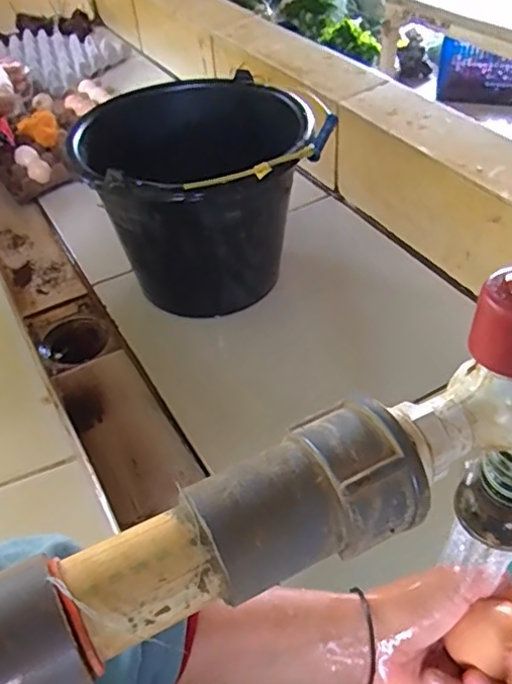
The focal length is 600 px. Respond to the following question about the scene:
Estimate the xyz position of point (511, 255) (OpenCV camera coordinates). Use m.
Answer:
(0.277, -0.093, 0.654)

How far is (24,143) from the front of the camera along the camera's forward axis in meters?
1.049

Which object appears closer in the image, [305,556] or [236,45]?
[305,556]

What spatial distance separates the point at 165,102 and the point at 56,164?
1.041 ft

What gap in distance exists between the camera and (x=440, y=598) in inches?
11.79

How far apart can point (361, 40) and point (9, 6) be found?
5.184 ft

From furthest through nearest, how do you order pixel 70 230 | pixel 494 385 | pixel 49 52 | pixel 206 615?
pixel 49 52 > pixel 70 230 > pixel 206 615 > pixel 494 385

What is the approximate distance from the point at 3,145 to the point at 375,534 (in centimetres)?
102.7

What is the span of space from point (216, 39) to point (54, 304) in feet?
1.937

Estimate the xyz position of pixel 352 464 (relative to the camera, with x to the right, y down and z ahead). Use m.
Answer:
(0.025, 0.032, 0.151)

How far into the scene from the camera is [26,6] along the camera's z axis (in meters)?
1.470

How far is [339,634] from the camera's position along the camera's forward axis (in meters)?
0.296

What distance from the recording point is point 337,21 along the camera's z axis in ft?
8.383

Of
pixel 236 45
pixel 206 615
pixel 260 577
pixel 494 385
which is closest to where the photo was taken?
pixel 260 577

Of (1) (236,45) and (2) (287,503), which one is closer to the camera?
(2) (287,503)

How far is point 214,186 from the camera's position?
1.918ft

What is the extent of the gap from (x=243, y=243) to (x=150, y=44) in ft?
3.003

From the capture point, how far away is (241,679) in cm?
29.1

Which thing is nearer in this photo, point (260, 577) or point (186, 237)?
point (260, 577)

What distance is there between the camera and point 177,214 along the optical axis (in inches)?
23.84

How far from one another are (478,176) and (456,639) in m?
0.536

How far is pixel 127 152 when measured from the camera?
2.368ft

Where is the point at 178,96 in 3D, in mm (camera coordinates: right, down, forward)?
(-95, -299, 754)
